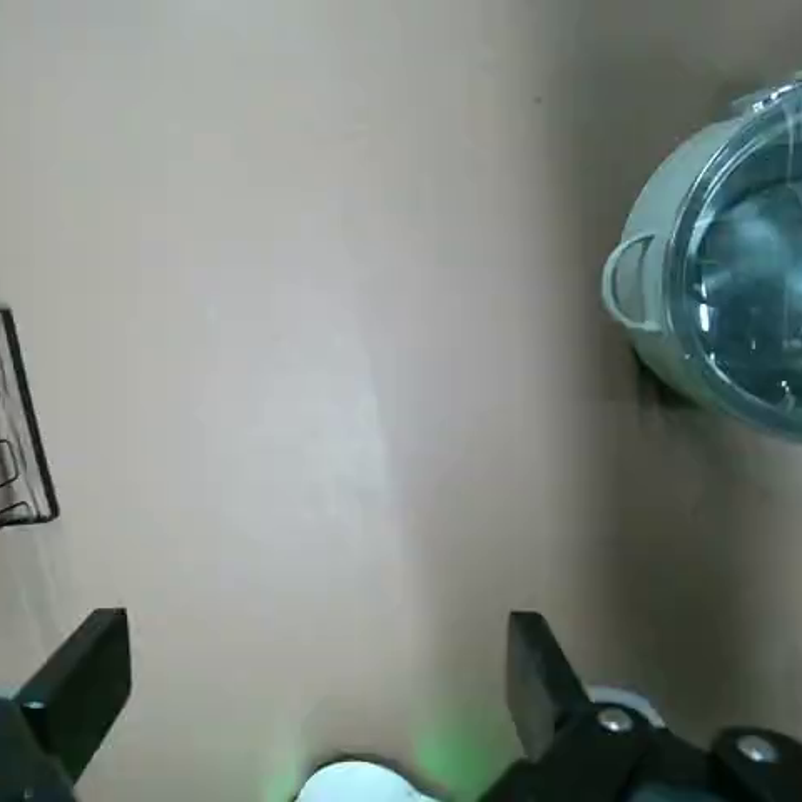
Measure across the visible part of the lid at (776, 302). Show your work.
Physical size ~ 22.9 cm
Endpoints: (776, 91), (776, 431)
Size in the image = 431 - 91 = 340 px
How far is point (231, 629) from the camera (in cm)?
70.2
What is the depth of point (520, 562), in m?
0.641
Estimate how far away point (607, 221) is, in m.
0.559
